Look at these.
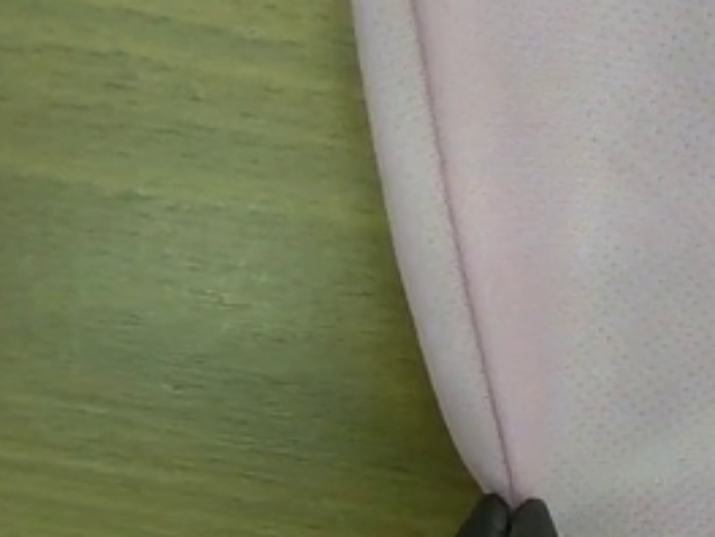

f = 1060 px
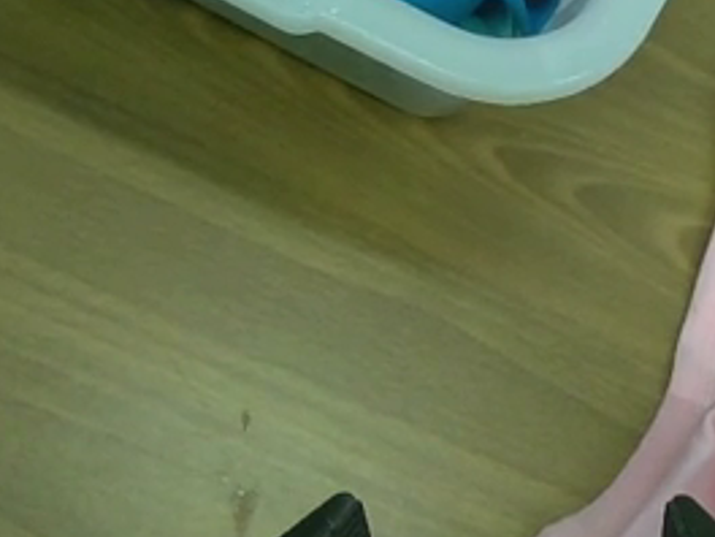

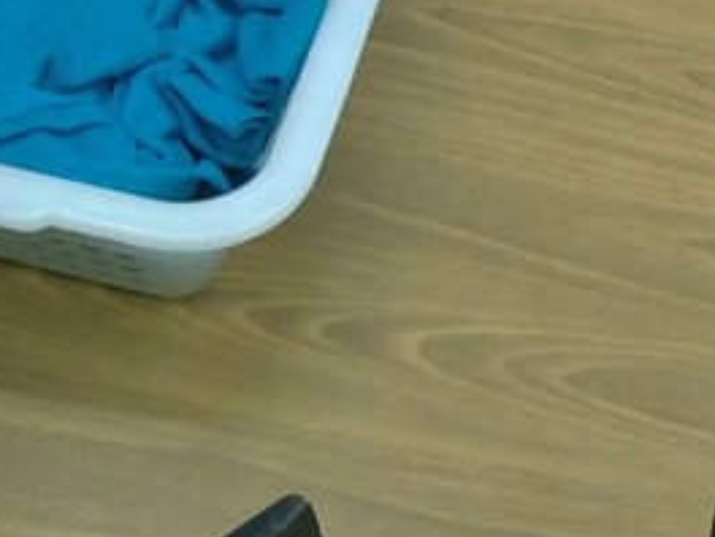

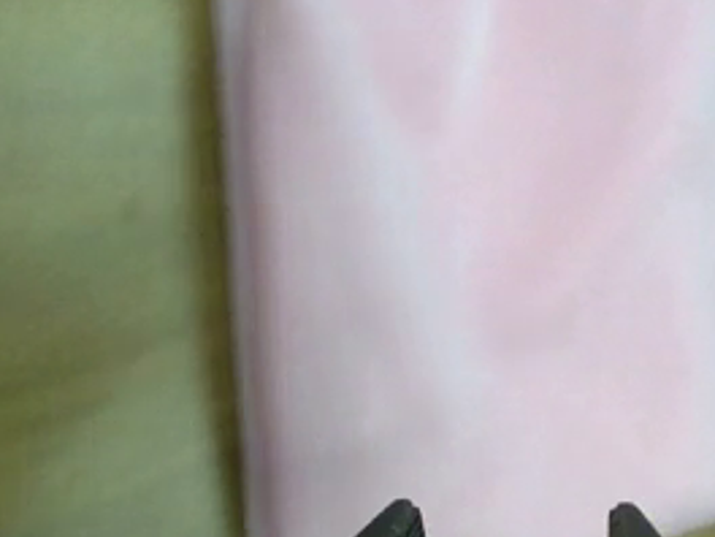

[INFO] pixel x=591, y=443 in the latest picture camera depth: 25.4 centimeters
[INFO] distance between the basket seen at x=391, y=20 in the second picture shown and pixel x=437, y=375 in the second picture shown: 11.8 centimeters
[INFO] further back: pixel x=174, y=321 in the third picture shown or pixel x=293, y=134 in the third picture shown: pixel x=174, y=321 in the third picture shown
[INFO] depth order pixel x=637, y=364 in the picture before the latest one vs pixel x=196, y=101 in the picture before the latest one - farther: pixel x=637, y=364 in the picture before the latest one
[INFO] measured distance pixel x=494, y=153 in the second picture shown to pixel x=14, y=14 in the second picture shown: 14.4 centimeters
